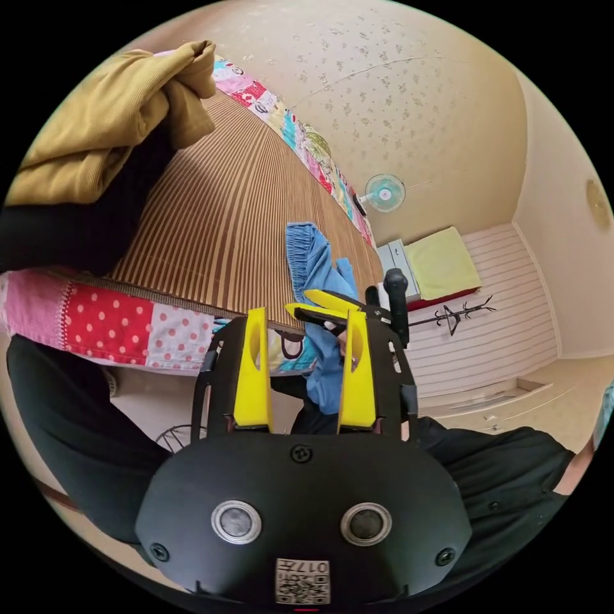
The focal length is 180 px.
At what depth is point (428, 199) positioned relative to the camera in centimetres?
152.5

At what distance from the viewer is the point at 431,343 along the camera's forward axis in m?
2.129

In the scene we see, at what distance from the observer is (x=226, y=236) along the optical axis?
0.266 metres

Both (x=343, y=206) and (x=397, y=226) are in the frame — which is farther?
(x=397, y=226)

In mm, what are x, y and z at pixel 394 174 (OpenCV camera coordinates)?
(812, -1312, 1305)

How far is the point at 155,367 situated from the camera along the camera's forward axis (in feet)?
0.555

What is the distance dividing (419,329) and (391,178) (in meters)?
1.923

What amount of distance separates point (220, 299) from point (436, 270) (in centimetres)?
251.6

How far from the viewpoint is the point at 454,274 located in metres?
1.805

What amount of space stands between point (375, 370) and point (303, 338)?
298mm

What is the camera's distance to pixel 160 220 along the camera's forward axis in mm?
175

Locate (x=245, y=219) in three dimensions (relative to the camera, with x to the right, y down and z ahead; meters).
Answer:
(-0.122, -0.182, 0.310)

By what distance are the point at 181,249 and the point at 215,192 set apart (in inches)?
5.88

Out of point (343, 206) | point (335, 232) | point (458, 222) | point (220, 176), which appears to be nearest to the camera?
point (220, 176)

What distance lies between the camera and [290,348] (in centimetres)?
34.2

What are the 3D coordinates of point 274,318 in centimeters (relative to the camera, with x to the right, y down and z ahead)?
(-6.0, 1.0, 31.5)

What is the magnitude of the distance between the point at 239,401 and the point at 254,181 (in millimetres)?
473

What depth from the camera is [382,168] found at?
125.2 cm

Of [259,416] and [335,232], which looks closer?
[259,416]

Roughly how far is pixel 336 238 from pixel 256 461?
30.27 inches

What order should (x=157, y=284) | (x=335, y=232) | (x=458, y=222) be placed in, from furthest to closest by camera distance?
(x=458, y=222), (x=335, y=232), (x=157, y=284)

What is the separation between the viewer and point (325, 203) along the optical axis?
0.735 metres

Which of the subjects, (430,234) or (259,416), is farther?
(430,234)
